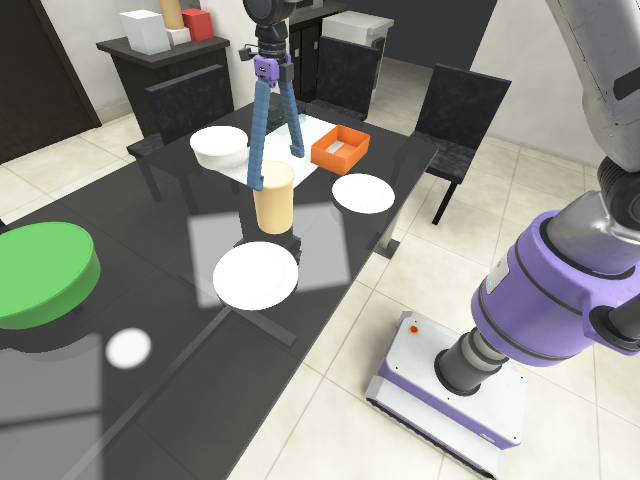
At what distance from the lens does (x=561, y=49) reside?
2.579 metres

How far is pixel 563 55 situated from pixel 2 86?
4.564m

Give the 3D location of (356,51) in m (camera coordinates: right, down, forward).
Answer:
(0.268, -1.384, 2.167)

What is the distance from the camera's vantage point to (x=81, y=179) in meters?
2.330

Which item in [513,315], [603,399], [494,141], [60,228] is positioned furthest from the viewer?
[494,141]

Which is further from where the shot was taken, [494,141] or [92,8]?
[494,141]

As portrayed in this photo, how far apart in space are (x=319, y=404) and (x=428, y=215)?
5.229ft

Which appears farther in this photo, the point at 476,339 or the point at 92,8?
the point at 92,8

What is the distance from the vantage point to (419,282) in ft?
6.144

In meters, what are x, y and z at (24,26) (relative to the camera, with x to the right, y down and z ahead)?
(-2.184, -1.578, 2.181)

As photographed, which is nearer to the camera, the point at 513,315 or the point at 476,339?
the point at 513,315

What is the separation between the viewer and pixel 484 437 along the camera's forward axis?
119.2 centimetres

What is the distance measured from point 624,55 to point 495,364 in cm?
92.2

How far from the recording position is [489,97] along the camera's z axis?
1.917m

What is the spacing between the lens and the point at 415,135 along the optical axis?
2.244 metres

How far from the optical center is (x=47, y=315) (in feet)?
2.519

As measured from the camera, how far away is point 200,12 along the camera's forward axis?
2.211 meters

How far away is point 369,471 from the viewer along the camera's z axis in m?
1.211

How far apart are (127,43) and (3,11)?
0.860 meters

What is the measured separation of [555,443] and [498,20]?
3250 mm

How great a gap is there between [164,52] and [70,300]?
6.417ft

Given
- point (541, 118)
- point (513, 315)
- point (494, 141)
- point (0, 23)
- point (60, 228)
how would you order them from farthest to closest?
point (494, 141), point (541, 118), point (0, 23), point (60, 228), point (513, 315)

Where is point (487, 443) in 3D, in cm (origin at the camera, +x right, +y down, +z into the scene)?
(67.7, 82.3, 119.3)
